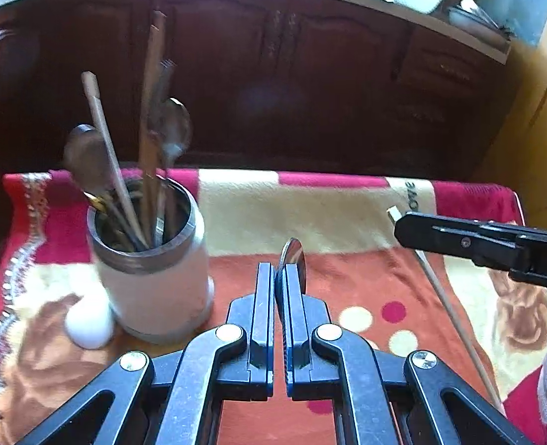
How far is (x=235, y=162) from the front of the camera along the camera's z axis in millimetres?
1155

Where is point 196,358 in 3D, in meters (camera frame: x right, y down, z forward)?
(-0.020, 0.035, 0.072)

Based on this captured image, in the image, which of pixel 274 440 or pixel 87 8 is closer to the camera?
pixel 274 440

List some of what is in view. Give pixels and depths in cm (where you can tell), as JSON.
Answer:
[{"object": "metal spoon", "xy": [292, 257]}, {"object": "utensil holder", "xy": [152, 274], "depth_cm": 19.2}, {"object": "chopstick", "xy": [453, 313]}]

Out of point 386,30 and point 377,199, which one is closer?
point 377,199

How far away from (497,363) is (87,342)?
18.48 inches

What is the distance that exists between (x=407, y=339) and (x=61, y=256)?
40.6cm

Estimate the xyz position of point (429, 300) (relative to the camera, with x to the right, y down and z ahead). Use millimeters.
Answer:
(198, 102, 345)

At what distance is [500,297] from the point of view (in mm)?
361

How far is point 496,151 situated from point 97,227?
134.3 centimetres

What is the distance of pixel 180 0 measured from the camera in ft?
2.23

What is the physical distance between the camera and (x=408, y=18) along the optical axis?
2.467 ft

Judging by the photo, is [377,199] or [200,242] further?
[377,199]

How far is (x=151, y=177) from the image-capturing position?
0.741ft

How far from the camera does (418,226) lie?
15.1 centimetres

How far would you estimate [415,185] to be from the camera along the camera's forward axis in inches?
16.47

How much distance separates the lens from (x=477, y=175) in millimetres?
1104

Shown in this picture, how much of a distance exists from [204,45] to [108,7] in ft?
1.11
